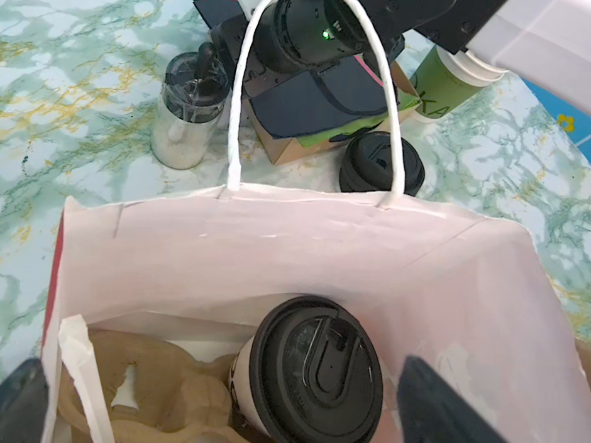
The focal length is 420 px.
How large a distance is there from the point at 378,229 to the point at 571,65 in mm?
129

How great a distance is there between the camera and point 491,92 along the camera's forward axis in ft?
2.365

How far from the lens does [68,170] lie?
39.3 cm

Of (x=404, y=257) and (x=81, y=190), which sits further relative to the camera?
(x=81, y=190)

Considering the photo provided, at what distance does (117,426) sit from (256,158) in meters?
0.297

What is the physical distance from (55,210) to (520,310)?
364 millimetres

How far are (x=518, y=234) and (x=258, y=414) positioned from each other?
0.556 feet

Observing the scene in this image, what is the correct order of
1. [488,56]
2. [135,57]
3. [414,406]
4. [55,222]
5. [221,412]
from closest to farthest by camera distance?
[414,406] < [488,56] < [221,412] < [55,222] < [135,57]

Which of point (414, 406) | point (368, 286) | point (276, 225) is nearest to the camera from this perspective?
point (414, 406)

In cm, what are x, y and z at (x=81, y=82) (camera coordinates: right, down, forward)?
(-24.2, -14.7, 42.9)

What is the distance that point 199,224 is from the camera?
0.183 meters

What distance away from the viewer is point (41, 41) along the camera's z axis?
0.425 m

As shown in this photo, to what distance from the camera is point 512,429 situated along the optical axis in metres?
0.230

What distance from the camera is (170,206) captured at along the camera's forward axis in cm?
16.2

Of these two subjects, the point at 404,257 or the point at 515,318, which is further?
the point at 404,257

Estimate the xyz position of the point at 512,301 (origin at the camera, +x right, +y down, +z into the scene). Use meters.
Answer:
(0.098, 0.032, 0.229)

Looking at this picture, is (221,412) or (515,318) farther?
(221,412)

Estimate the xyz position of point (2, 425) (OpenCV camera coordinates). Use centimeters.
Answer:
(-5.3, 3.4, 7.6)

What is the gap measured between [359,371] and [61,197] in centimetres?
29.6

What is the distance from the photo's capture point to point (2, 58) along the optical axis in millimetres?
399

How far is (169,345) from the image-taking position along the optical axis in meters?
0.363

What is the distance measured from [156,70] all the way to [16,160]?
0.191m

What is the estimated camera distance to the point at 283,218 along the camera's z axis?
0.191 m
